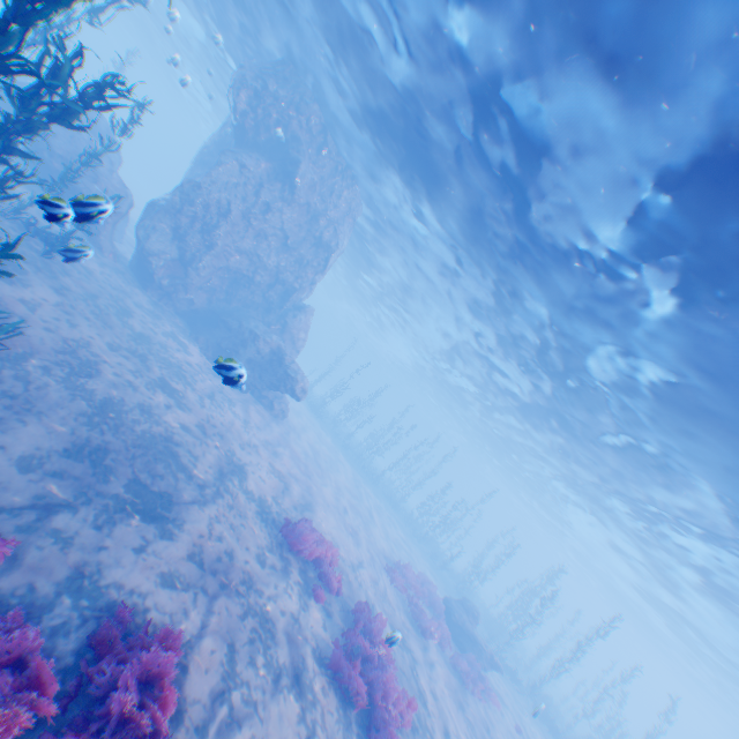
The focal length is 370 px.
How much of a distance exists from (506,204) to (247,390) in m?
14.6

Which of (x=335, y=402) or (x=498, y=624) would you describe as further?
(x=335, y=402)

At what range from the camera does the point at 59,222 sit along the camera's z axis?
4.45 m

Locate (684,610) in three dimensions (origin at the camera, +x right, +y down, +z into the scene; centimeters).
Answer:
(2406, 1841, 2825)

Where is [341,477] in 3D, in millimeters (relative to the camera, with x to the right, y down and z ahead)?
(-1921, 7332, 25094)

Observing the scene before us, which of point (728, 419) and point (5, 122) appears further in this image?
point (728, 419)

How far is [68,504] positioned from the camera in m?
6.45

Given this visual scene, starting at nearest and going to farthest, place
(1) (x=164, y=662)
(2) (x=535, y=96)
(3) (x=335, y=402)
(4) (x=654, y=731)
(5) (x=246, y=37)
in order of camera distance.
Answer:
(1) (x=164, y=662) → (2) (x=535, y=96) → (5) (x=246, y=37) → (4) (x=654, y=731) → (3) (x=335, y=402)

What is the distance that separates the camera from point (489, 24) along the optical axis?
8.88 meters

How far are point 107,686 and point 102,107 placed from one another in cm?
924

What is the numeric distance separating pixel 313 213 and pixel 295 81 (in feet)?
20.0

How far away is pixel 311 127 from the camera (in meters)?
19.7

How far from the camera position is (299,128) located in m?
19.4

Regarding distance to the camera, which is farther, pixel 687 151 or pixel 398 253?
pixel 398 253

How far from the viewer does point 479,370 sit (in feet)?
91.9

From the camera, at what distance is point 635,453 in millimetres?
17516

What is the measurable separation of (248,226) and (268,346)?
6.33 m

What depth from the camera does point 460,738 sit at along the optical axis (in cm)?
1155

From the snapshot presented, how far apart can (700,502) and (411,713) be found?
15057 millimetres

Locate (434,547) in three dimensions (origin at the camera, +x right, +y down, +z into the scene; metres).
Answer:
(6.35, 17.35, 35.94)

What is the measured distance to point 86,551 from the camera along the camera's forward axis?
6020mm

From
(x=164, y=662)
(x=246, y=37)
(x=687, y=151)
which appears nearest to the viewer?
(x=164, y=662)

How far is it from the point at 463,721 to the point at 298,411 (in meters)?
21.0
